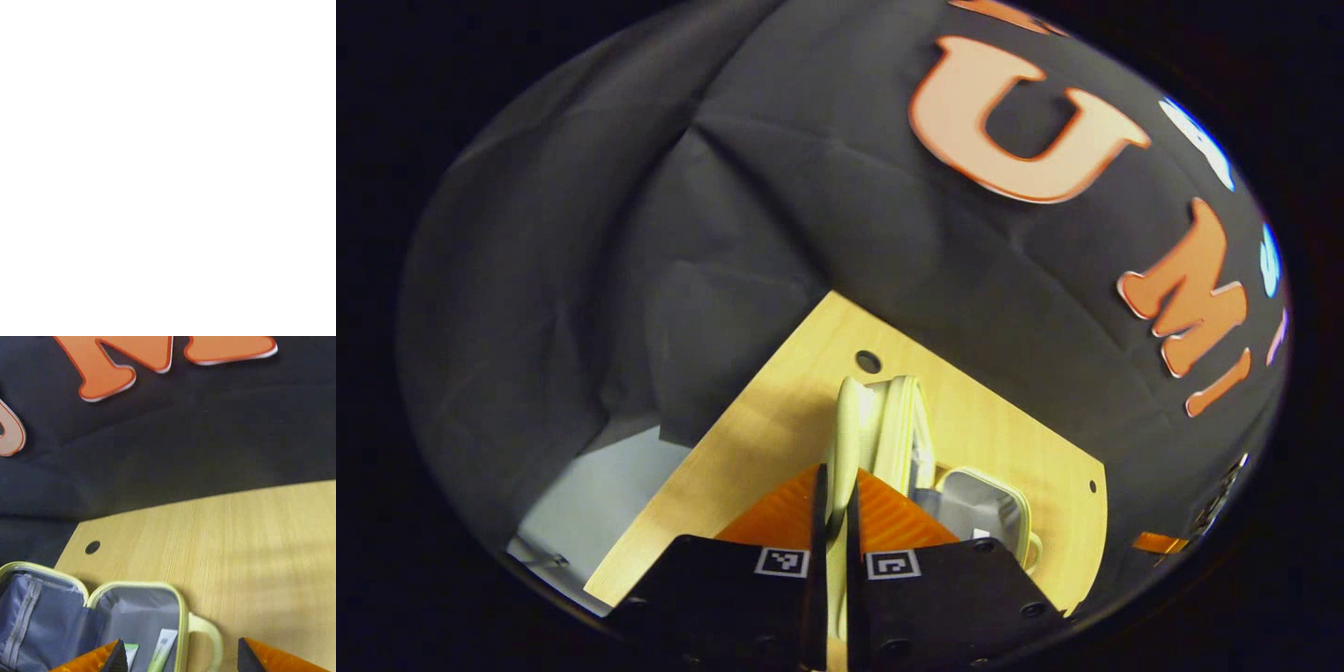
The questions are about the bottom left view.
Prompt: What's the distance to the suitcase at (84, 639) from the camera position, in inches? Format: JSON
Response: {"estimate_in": 13.3}

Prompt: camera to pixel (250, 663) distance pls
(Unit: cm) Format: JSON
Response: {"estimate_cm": 9.6}

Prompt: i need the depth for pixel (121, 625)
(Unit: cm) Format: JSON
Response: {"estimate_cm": 38.8}

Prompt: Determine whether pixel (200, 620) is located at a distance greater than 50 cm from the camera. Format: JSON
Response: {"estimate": false}

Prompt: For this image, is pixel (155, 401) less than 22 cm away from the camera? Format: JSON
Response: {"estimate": false}

